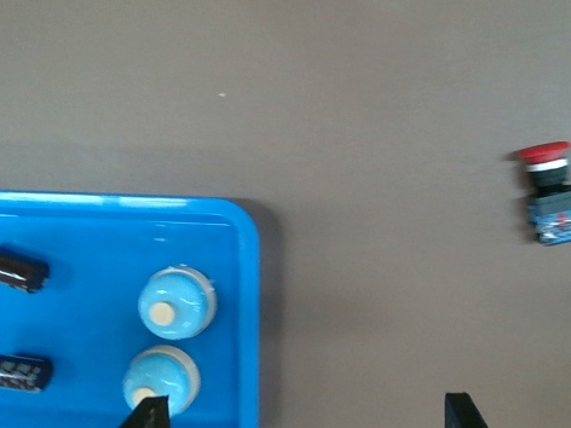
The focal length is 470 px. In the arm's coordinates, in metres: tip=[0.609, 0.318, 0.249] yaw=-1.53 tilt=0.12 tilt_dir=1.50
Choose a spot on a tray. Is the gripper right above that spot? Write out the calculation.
Tray: at (102, 243)
Going straight down, the gripper lands at: (357, 271)
Error right in the picture ~ -0.234 m
Error up in the picture ~ 0.025 m
Picture right, in the arm's axes = (cos(yaw), sin(yaw)) = (cos(-1.53), sin(-1.53)) = (0.041, -0.999)
Picture up, in the arm's axes = (-sin(yaw), cos(yaw)) = (0.999, 0.041)
Move = error right * picture right + error up * picture up = -0.234 * (0.041, -0.999) + 0.025 * (0.999, 0.041) = (0.015, 0.235) m
Goal = tip + move = (0.609, 0.318) + (0.015, 0.235) = (0.624, 0.553) m
Length of the move = sqrt(0.015**2 + 0.235**2) = 0.235 m
Lined up (within 0.02 m)? 0.235 >= 0.02, so no
